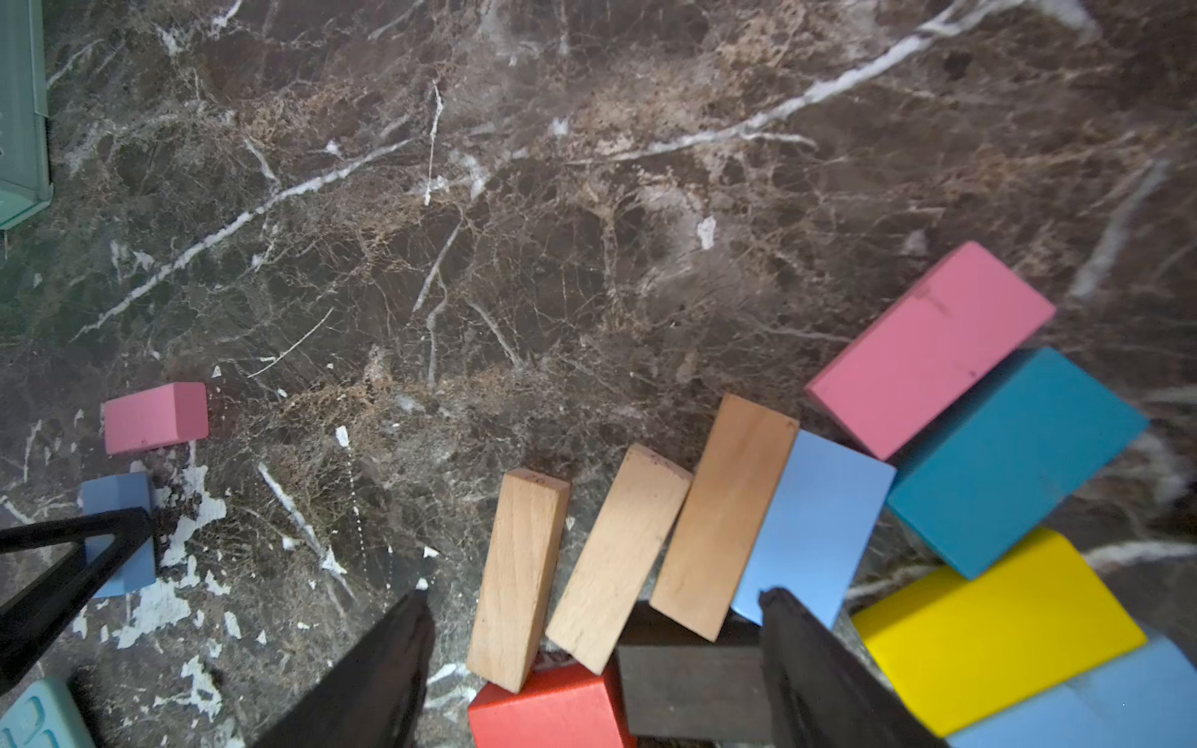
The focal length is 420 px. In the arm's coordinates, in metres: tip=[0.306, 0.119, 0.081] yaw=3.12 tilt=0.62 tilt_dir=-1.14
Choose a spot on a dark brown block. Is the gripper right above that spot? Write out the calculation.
Dark brown block: pixel (690, 692)
Going straight down, the gripper lands at: (643, 544)
Error right in the image ≈ 0.015 m
Error up in the image ≈ -0.046 m
Image right, in the arm's axes = (cos(yaw), sin(yaw)) = (cos(3.12), sin(3.12)) = (-1.000, 0.022)
Image up, in the arm's axes = (-sin(yaw), cos(yaw)) = (-0.022, -1.000)
Move = error right * image right + error up * image up = 0.015 * (-1.000, 0.022) + (-0.046) * (-0.022, -1.000) = (-0.014, 0.046) m
Goal = tip + move = (0.306, 0.119) + (-0.014, 0.046) = (0.292, 0.165) m
Distance to move = sqrt((-0.014)^2 + 0.046^2) = 0.048 m
Lined up (within 0.02 m)? 0.048 >= 0.02, so no
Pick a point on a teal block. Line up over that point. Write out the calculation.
Teal block: pixel (1017, 459)
Going straight down, the gripper lands at: (643, 544)
Error right in the image ≈ 0.107 m
Error up in the image ≈ 0.031 m
Image right, in the arm's axes = (cos(yaw), sin(yaw)) = (cos(3.12), sin(3.12)) = (-1.000, 0.022)
Image up, in the arm's axes = (-sin(yaw), cos(yaw)) = (-0.022, -1.000)
Move = error right * image right + error up * image up = 0.107 * (-1.000, 0.022) + 0.031 * (-0.022, -1.000) = (-0.108, -0.029) m
Goal = tip + move = (0.306, 0.119) + (-0.108, -0.029) = (0.198, 0.090) m
Distance to move = sqrt((-0.108)^2 + (-0.029)^2) = 0.112 m
Lined up before moving (within 0.02 m)? 0.112 >= 0.02, so no
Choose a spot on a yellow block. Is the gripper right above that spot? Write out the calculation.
Yellow block: pixel (997, 621)
Going straight down, the gripper lands at: (643, 544)
Error right in the image ≈ 0.101 m
Error up in the image ≈ -0.011 m
Image right, in the arm's axes = (cos(yaw), sin(yaw)) = (cos(3.12), sin(3.12)) = (-1.000, 0.022)
Image up, in the arm's axes = (-sin(yaw), cos(yaw)) = (-0.022, -1.000)
Move = error right * image right + error up * image up = 0.101 * (-1.000, 0.022) + (-0.011) * (-0.022, -1.000) = (-0.101, 0.013) m
Goal = tip + move = (0.306, 0.119) + (-0.101, 0.013) = (0.205, 0.132) m
Distance to move = sqrt((-0.101)^2 + 0.013^2) = 0.102 m
Lined up (within 0.02 m)? 0.102 >= 0.02, so no
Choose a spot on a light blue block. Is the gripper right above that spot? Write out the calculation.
Light blue block: pixel (815, 518)
Going straight down, the gripper lands at: (643, 544)
Error right in the image ≈ 0.055 m
Error up in the image ≈ 0.012 m
Image right, in the arm's axes = (cos(yaw), sin(yaw)) = (cos(3.12), sin(3.12)) = (-1.000, 0.022)
Image up, in the arm's axes = (-sin(yaw), cos(yaw)) = (-0.022, -1.000)
Move = error right * image right + error up * image up = 0.055 * (-1.000, 0.022) + 0.012 * (-0.022, -1.000) = (-0.055, -0.011) m
Goal = tip + move = (0.306, 0.119) + (-0.055, -0.011) = (0.251, 0.108) m
Distance to move = sqrt((-0.055)^2 + (-0.011)^2) = 0.056 m
Lined up (within 0.02 m)? 0.056 >= 0.02, so no
